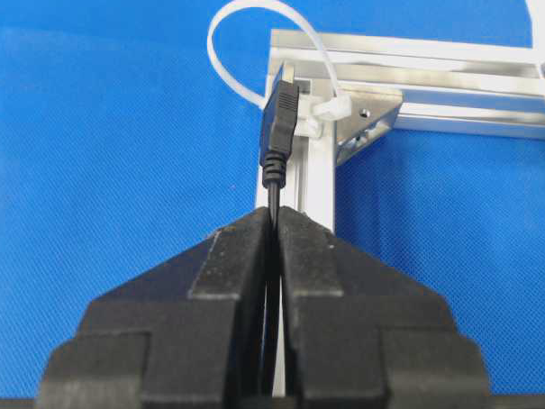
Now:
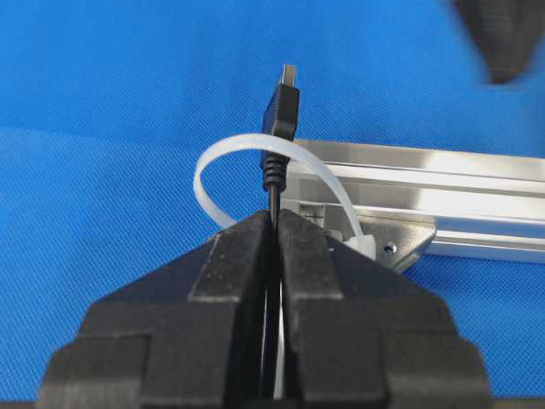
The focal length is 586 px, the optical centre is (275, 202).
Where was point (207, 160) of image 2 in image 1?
[221, 17]
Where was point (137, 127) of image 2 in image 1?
[157, 31]
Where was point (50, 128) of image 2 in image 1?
[83, 31]
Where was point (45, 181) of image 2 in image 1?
[80, 72]
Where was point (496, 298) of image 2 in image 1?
[454, 164]
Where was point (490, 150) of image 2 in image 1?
hidden
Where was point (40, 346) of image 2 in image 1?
[82, 193]
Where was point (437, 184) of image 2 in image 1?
[405, 65]
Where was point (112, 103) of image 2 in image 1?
[135, 12]
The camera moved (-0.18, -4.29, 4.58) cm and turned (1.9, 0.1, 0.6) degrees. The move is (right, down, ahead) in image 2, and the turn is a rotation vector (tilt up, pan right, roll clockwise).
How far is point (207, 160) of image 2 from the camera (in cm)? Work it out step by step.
Match in image 1: (221, 17)
Lens distortion: small
Without the rotation = (221, 17) rotated by (-1.9, -0.1, -0.6) degrees = (219, 39)
Shift in y = 39 - 160 = -121 px
Pixels from centre = 39 - 202 = -163 px
Depth = (focal length * move down - pixels from centre * move ahead) / shift = (586 * (-4.29) - (-163) * 4.58) / (-121) = (-2513.94 - (-746.54)) / (-121) = -1767.4 / (-121) = 14.6 cm
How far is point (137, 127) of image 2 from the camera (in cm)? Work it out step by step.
Match in image 1: (157, 31)
Lens distortion: small
Without the rotation = (157, 31) rotated by (-1.9, -0.1, -0.6) degrees = (155, 53)
Shift in y = 53 - 127 = -74 px
Pixels from centre = 53 - 202 = -149 px
Depth = (focal length * move down - pixels from centre * move ahead) / shift = (586 * (-4.29) - (-149) * 4.58) / (-74) = (-2513.94 - (-682.42)) / (-74) = -1831.52 / (-74) = 24.8 cm
